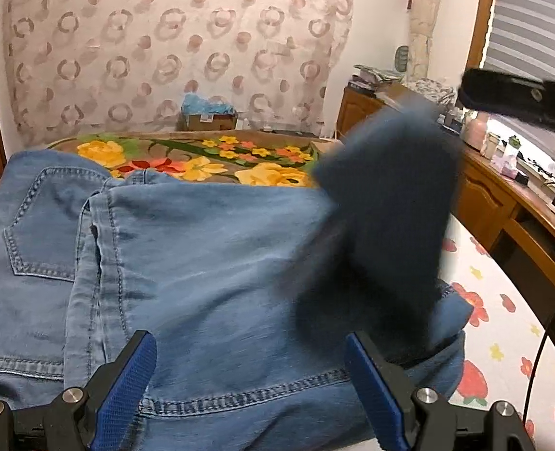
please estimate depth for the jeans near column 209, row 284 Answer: That's 19.8 cm.
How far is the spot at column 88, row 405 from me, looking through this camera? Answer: 5.8 cm.
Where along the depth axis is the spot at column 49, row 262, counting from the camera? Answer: Depth: 16.7 cm.
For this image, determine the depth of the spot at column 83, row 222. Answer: Approximately 20.9 cm.
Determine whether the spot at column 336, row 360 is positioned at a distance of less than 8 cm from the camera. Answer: No
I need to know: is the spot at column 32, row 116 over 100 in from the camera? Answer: No
